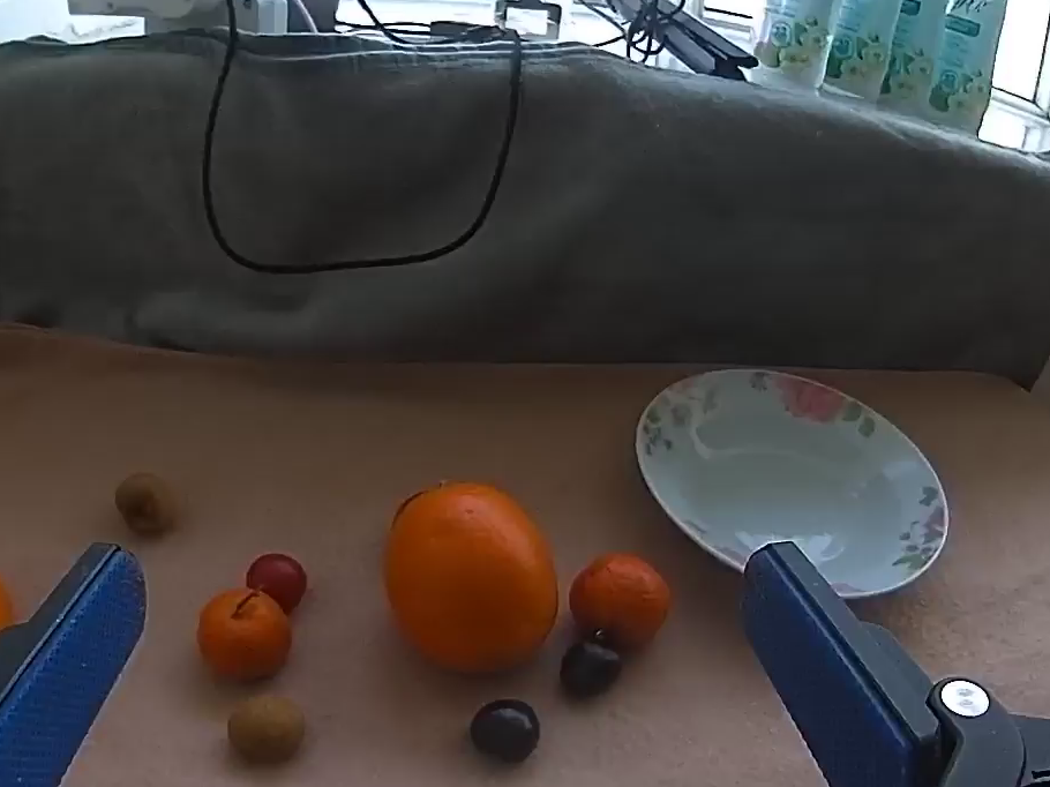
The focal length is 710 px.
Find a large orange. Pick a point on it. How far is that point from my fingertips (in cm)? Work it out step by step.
Where the fingertips would meet: at (443, 526), depth ≈ 13.1 cm
Large orange: at (473, 593), depth ≈ 24.2 cm
Ahead = object depth - fingertip depth = 24.2 - 13.1 = 11.1 cm
Right of the fingertips ≈ 1.0 cm
Down from the fingertips ≈ 5.5 cm
Distance = √(ahead² + right² + down²) = √(11.1² + 1.0² + 5.5²) = 12.4 cm
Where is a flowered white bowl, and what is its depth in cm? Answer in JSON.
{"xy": [749, 458], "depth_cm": 37.4}
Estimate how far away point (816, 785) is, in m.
0.207
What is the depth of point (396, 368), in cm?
41.1
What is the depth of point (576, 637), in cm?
27.9
